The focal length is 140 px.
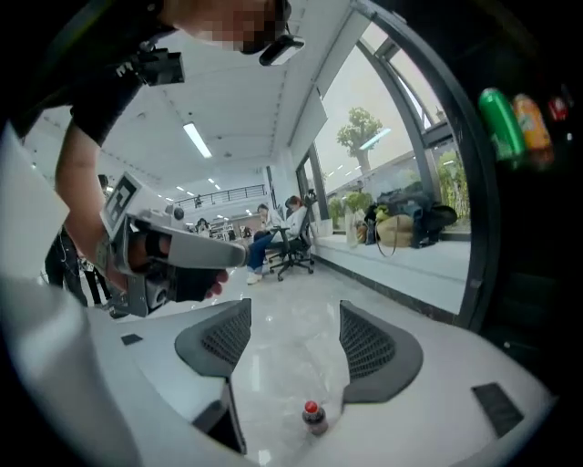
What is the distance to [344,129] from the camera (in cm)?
127.3

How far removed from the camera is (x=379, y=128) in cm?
88.3

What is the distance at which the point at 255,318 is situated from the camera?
923 millimetres

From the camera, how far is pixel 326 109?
139.5 cm

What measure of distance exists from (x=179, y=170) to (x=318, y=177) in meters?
3.518

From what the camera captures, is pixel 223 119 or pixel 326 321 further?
pixel 223 119

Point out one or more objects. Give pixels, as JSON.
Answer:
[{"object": "green bottle", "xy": [501, 119]}]

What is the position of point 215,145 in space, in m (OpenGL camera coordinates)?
(-1.695, 1.925, -2.492)

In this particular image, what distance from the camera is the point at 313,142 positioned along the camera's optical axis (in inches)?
76.16

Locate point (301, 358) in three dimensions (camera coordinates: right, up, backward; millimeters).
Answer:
(45, -602, -522)

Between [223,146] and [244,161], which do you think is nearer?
[223,146]

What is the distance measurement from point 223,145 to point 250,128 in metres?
0.762

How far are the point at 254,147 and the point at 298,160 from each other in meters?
1.206

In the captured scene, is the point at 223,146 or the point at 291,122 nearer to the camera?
the point at 291,122

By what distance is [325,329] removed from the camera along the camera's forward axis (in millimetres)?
702

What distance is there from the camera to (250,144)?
2.777 meters

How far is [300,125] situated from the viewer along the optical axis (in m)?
2.125

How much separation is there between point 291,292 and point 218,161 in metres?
3.549
